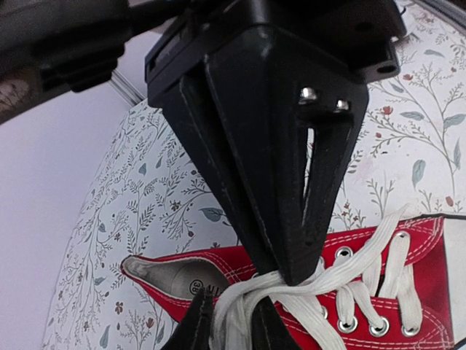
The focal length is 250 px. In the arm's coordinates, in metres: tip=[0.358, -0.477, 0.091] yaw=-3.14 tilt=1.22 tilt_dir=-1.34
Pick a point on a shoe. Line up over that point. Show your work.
Shoe: pixel (387, 293)
Going straight down, the gripper lands at: (231, 297)
Error right in the picture: about 0.061 m
Error up in the picture: about -0.005 m
Picture right, in the arm's axes = (cos(yaw), sin(yaw)) = (cos(-3.14), sin(-3.14)) = (-1.000, -0.002)
Picture up, in the arm's axes = (-sin(yaw), cos(yaw)) = (0.002, -1.000)
Move = error right * picture right + error up * picture up = 0.061 * (-1.000, -0.002) + (-0.005) * (0.002, -1.000) = (-0.061, 0.005) m
Goal = tip + move = (0.358, -0.477) + (-0.061, 0.005) = (0.297, -0.472) m
Length of the move = sqrt((-0.061)^2 + 0.005^2) = 0.061 m
Already lined up (within 0.02 m)? 0.061 >= 0.02, so no
